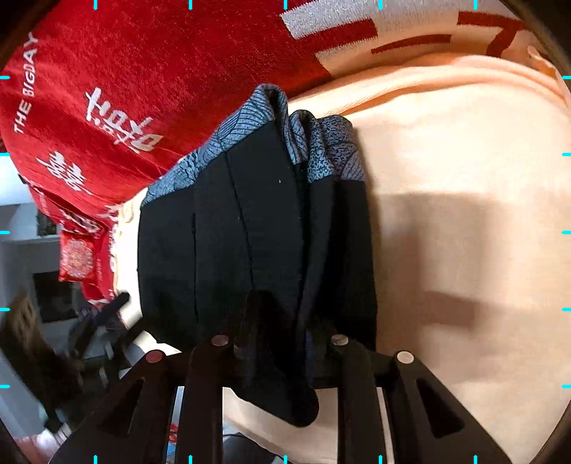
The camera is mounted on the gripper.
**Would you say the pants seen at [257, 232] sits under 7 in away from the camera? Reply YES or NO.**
YES

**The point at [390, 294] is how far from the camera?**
approx. 5.4 in

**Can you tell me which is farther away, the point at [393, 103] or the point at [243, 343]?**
the point at [393, 103]

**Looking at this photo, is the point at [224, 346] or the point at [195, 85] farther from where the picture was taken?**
the point at [195, 85]

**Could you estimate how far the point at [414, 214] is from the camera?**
approx. 5.0 in

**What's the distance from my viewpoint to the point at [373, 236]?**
approx. 5.7 in

